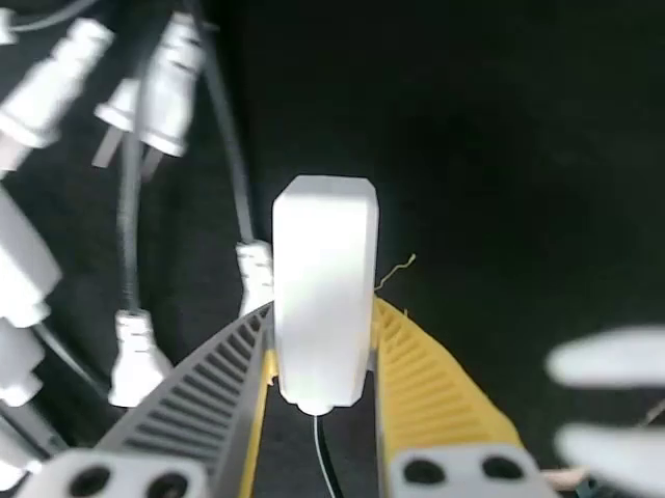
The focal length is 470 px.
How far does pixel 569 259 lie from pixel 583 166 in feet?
0.11

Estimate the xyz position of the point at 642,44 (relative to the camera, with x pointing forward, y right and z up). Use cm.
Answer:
(13.7, 9.3, 5.8)

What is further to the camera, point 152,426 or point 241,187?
point 241,187

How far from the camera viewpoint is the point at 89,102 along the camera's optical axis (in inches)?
5.89

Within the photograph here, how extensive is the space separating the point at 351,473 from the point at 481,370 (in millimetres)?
72

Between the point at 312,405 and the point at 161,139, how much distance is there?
0.09 meters

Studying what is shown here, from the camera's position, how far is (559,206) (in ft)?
0.51

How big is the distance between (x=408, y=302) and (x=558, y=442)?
89 millimetres

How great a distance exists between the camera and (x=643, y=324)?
0.558ft

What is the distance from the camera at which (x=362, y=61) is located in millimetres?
142

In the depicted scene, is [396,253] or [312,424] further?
[312,424]

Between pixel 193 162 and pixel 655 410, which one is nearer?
pixel 193 162

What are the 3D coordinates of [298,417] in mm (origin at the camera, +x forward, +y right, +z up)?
(192, -9, -71)

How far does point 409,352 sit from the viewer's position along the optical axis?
0.11 m

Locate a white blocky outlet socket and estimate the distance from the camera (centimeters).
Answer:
[323,285], 10.8 centimeters

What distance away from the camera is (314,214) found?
10.3cm

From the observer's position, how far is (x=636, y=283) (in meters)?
0.16

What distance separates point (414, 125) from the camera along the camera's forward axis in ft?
0.49
